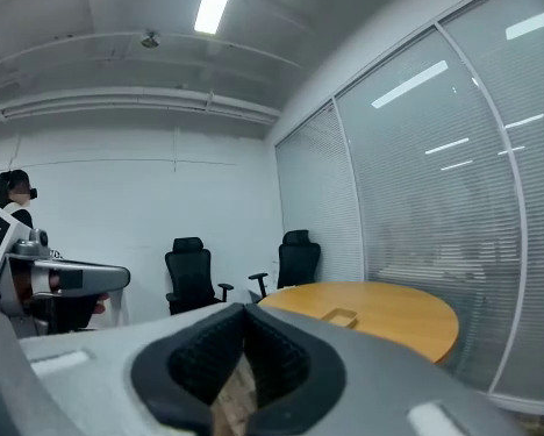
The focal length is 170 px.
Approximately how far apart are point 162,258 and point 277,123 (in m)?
2.42

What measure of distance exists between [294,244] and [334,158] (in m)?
0.99

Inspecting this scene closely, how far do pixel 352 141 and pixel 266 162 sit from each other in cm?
150.9

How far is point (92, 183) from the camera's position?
1461mm

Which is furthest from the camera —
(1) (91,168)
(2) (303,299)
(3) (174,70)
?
(3) (174,70)

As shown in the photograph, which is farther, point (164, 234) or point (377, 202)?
point (164, 234)

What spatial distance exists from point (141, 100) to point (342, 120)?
2194mm

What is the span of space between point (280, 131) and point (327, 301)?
221.8cm

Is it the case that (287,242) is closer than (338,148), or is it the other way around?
(338,148)

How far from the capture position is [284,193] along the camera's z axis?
236.8 centimetres

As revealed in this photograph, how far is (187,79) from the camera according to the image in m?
2.01

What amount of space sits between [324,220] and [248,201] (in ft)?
3.70

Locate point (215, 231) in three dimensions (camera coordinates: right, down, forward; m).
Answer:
(-0.722, 0.182, 2.173)

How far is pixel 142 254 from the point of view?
1.70 meters

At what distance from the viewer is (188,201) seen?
205.8 centimetres

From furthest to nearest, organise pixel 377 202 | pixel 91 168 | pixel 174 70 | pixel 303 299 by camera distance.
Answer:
pixel 174 70, pixel 91 168, pixel 377 202, pixel 303 299

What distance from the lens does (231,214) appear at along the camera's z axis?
2.31 meters

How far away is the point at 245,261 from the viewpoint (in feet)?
7.61

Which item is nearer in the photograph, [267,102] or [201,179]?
[201,179]

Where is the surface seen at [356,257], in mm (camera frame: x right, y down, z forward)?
(741, 342, 1479)

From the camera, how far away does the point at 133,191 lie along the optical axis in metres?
1.72

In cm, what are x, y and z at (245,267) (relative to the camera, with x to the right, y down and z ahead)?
(-34.4, 67.9, 230.6)

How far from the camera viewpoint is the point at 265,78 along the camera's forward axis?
220.1cm
